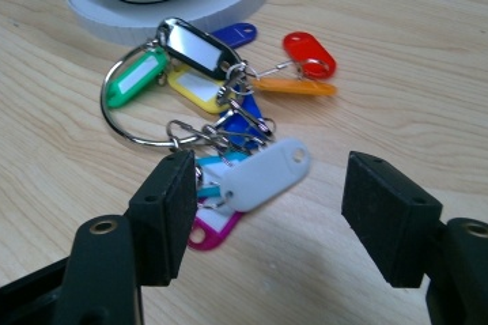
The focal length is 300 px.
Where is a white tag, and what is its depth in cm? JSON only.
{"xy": [272, 170], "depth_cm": 13.8}
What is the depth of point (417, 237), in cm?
7.1
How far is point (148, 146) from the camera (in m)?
0.160
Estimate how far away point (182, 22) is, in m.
0.177
